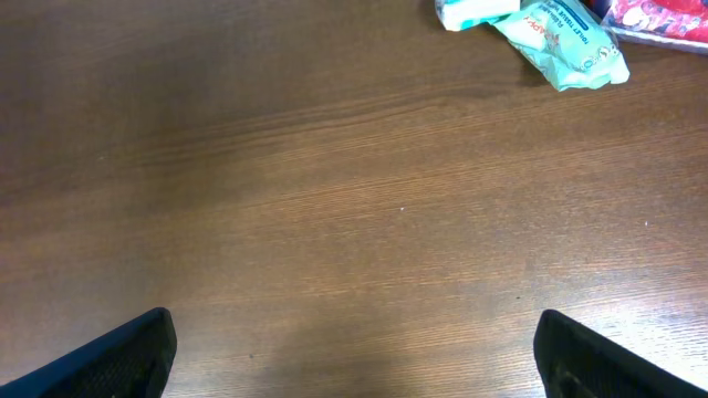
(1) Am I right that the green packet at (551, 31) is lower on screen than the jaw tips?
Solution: no
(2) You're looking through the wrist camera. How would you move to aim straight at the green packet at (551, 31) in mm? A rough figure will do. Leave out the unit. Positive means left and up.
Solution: -189, 75
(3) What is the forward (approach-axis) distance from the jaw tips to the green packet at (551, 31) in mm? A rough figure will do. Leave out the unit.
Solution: 304
